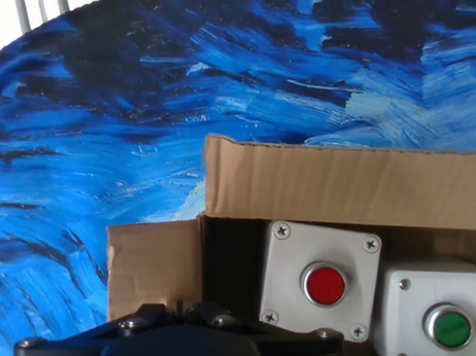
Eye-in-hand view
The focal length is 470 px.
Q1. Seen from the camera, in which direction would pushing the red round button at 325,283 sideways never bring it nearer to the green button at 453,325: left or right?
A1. Left.

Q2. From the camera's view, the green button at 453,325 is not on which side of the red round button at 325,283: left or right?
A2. Left.

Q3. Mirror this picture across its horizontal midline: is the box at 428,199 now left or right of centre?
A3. Right.

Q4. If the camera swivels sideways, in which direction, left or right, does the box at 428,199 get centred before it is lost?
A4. Right.

